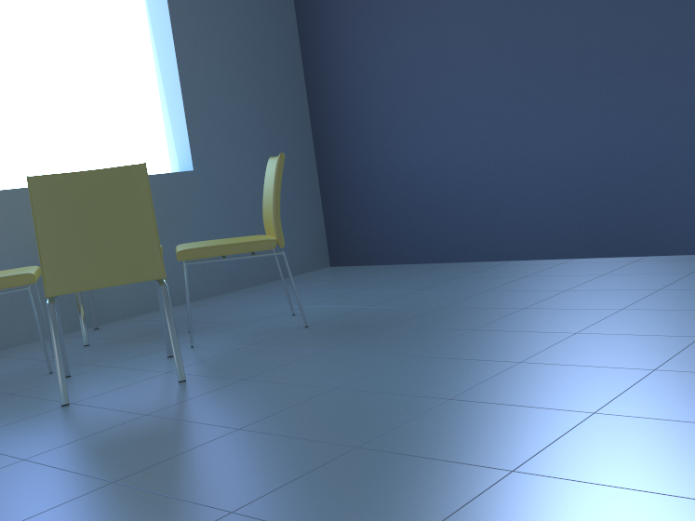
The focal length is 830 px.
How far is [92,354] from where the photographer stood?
3.36m

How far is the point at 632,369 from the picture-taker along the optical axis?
2.07 m

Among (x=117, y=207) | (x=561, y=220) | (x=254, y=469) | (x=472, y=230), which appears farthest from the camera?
(x=472, y=230)

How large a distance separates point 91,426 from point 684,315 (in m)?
1.82

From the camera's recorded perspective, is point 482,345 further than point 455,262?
No

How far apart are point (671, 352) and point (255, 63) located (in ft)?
11.3

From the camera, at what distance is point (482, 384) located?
7.00 feet

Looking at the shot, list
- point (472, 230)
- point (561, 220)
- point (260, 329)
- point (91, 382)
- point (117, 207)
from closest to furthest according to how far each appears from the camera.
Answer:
1. point (117, 207)
2. point (91, 382)
3. point (260, 329)
4. point (561, 220)
5. point (472, 230)

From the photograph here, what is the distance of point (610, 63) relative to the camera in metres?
3.93

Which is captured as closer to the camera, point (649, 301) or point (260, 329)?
point (649, 301)

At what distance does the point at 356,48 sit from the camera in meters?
4.95

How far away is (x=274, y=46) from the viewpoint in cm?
509

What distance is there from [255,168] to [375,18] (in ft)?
3.71

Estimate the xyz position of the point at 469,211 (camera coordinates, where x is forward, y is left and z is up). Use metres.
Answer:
(4.61, -0.69, 0.27)

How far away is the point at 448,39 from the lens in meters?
4.51

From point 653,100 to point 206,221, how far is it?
2.45 m

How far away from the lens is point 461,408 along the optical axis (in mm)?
1954

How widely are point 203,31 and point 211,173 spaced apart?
800 mm

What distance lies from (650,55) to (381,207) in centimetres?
184

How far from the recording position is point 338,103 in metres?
5.12

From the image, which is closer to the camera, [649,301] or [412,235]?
[649,301]

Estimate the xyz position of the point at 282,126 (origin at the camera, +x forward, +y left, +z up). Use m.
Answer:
(5.12, 0.40, 0.83)

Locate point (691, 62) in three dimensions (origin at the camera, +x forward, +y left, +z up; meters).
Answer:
(3.68, -1.56, 0.90)
